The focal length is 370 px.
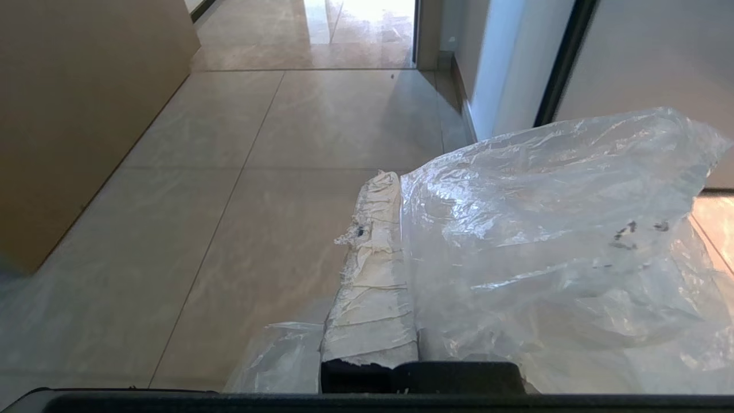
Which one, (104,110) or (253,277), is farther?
(104,110)

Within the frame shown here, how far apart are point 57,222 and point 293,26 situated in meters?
1.400

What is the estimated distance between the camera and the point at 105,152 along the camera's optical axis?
43.66 inches

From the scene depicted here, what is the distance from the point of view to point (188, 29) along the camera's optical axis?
161.8 centimetres

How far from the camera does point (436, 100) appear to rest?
1.356 metres

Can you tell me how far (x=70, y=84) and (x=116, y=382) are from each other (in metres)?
0.789

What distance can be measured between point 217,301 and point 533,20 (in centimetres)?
90.2

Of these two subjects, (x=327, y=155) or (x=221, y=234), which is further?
(x=327, y=155)

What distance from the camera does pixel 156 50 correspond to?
134.3cm

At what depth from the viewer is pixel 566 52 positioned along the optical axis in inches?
30.15

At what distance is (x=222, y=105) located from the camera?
1387mm

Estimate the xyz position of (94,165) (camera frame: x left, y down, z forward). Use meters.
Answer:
(0.788, -0.126, 1.065)

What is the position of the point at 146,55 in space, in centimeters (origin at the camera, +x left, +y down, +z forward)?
(77.0, -53.7, 128.6)

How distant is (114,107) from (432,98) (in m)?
1.051

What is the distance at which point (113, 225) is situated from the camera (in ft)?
3.277

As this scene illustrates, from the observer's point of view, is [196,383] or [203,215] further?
[203,215]

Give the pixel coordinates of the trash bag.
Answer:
[545, 229]

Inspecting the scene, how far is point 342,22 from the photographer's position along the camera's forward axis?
1.885 m
